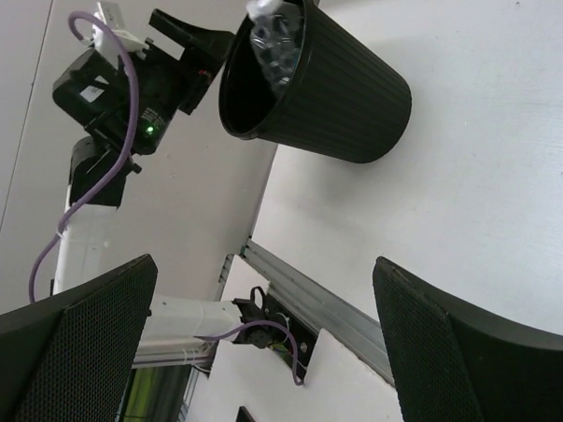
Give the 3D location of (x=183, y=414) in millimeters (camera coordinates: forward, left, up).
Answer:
(1127, 309, -643)

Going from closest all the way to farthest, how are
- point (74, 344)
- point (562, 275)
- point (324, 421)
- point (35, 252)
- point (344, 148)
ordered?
point (74, 344) → point (562, 275) → point (344, 148) → point (324, 421) → point (35, 252)

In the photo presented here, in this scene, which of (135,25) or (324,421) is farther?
(135,25)

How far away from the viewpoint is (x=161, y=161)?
2.847ft

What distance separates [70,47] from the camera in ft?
2.26

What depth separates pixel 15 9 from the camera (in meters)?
0.63

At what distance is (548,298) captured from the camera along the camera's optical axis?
1.426 feet

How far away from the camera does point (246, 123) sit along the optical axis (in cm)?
62.9

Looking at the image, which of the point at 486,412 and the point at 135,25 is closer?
the point at 486,412

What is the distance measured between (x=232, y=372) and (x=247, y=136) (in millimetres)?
685

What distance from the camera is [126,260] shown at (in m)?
0.89

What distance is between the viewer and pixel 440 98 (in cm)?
59.8

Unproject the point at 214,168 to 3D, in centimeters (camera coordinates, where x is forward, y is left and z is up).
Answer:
(95.2, 17.4, 11.0)

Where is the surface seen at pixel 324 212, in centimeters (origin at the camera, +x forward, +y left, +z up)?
(78.1, -9.1, -0.3)

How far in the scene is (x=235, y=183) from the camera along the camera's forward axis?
1.00 metres

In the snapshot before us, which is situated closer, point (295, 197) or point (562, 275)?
point (562, 275)

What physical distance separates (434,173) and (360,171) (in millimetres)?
159

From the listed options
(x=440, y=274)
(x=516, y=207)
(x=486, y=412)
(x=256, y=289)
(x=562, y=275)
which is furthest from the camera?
(x=256, y=289)

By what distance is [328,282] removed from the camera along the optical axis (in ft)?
2.41

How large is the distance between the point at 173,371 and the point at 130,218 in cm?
54.2

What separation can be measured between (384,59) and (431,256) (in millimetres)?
394

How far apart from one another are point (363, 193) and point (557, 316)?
0.36 meters

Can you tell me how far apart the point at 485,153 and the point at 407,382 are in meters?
0.51
